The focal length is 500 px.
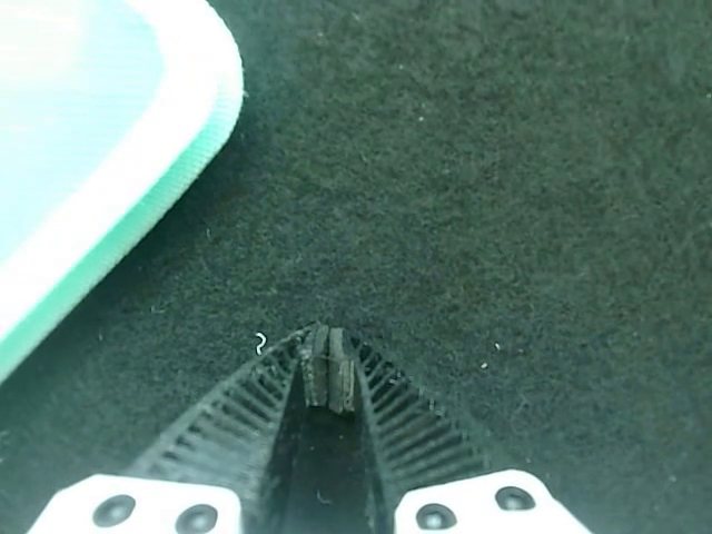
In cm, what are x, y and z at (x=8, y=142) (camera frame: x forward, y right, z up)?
(11.8, -8.5, 2.9)

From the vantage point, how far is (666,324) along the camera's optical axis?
11.8cm

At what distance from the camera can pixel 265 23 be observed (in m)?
0.119

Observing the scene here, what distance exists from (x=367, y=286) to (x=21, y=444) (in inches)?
3.93

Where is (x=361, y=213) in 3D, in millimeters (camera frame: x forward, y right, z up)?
(120, -2, 13)

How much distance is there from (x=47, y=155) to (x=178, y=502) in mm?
89

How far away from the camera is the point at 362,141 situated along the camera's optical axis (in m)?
0.118

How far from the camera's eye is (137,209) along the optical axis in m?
0.106

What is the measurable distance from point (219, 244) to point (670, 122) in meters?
0.110

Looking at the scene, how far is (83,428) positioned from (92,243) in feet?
0.178

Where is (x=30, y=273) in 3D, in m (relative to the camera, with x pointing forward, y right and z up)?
(0.106, -0.071, -0.001)

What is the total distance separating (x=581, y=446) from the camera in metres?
0.121

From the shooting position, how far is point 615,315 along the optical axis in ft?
0.384

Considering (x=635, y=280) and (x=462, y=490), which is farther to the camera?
(x=635, y=280)

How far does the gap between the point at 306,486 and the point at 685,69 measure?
0.134 m

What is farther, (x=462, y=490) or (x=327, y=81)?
(x=327, y=81)

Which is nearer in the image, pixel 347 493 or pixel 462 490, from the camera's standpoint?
pixel 462 490

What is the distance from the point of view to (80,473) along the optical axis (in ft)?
0.423

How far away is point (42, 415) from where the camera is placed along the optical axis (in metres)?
0.130

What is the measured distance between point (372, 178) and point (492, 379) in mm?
56

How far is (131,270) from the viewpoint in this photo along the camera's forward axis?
125mm
